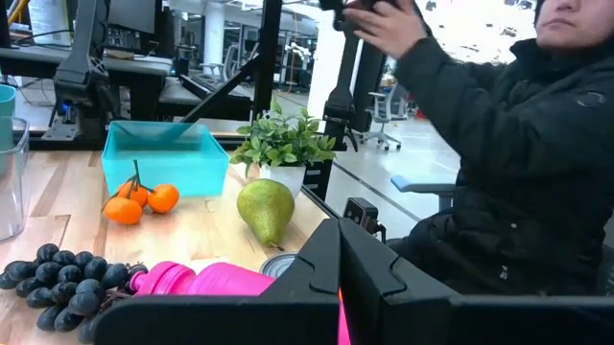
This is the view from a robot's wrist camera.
> Ignore everything else; how wide is the small orange @ (163, 197)? Answer in millimetres.
Just about 43 mm.
> If I'm looking through this camera, how far away is the dark jacket? Answer in millimetres.
Estimated at 490 mm.
> How far does the small orange @ (163, 197) lie from the point of view of this shot? Answer in millimetres.
It's about 436 mm away.
